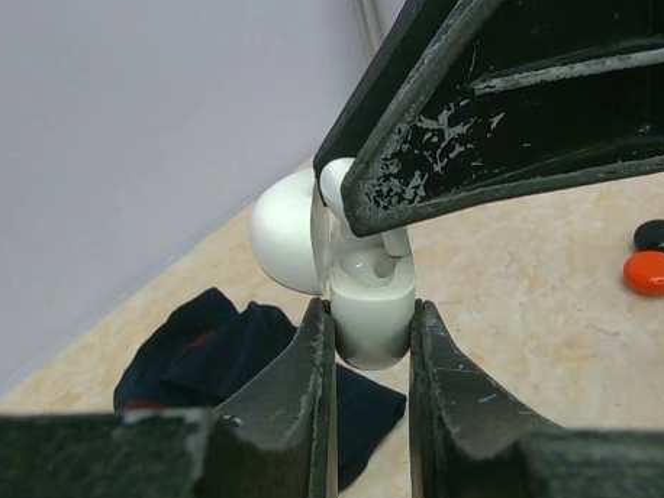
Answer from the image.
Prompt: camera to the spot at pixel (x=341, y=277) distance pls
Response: 0.128 m

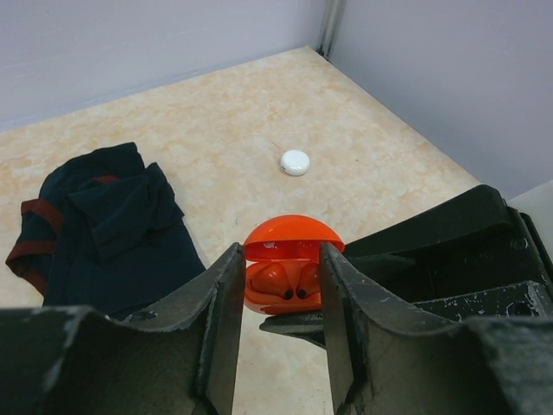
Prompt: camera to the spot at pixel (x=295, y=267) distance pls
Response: 0.152 m

